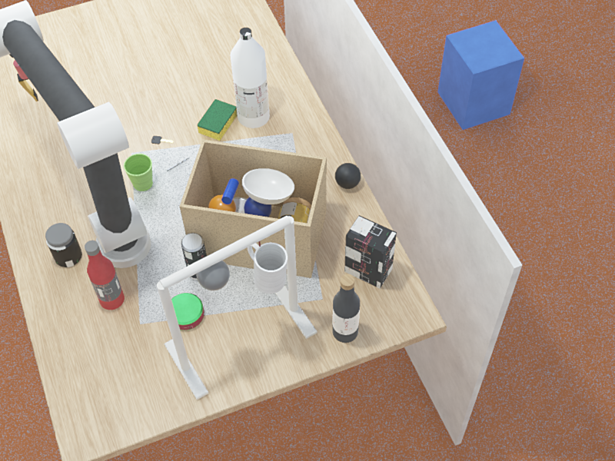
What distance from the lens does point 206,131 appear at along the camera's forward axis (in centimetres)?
241.2

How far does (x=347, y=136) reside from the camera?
9.361ft

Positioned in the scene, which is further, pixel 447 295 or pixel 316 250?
pixel 447 295

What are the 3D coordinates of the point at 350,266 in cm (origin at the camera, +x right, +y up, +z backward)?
(10.2, -8.7, -214.9)

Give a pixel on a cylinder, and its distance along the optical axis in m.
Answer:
[230,191], 2.103 m

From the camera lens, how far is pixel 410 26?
12.793ft

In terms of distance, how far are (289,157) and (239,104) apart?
34.1 cm

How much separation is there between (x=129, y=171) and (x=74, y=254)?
270mm

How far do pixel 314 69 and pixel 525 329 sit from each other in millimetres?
1131

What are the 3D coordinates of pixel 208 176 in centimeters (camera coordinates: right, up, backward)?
(-24.4, 13.4, -222.4)

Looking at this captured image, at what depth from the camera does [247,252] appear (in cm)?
213.1

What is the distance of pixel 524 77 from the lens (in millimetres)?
3719

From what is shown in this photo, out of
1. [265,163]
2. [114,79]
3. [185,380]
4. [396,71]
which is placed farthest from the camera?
[114,79]

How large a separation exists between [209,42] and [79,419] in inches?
46.57

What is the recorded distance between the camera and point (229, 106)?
244.2 centimetres

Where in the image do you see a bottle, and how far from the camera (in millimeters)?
[103,277], 2016 millimeters

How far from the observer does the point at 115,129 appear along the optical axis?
1.746 m

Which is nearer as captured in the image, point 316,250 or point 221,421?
point 316,250

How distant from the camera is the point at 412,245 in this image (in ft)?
8.492
